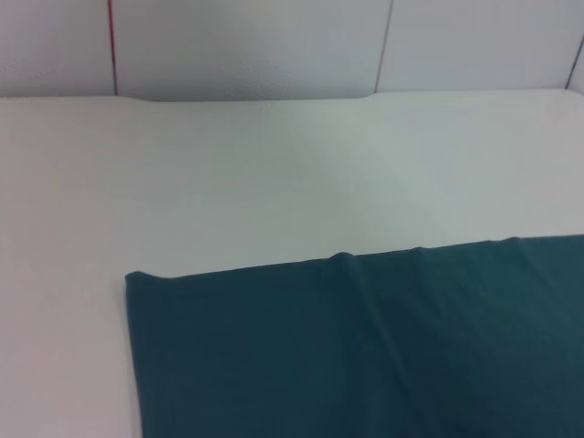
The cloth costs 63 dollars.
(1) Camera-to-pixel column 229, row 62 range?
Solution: 30 inches.
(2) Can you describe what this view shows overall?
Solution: A dark teal cloth with a few creases lies on a plain white surface. Behind it is a pale wall or panel with a few thin vertical lines. No other objects are clearly visible.
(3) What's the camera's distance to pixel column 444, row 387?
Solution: 15 inches.
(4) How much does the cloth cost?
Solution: 63 dollars
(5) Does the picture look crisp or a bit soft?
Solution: A bit soft
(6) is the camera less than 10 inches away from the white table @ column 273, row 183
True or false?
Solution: False.
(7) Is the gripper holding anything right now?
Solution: No gripper or held object is visible
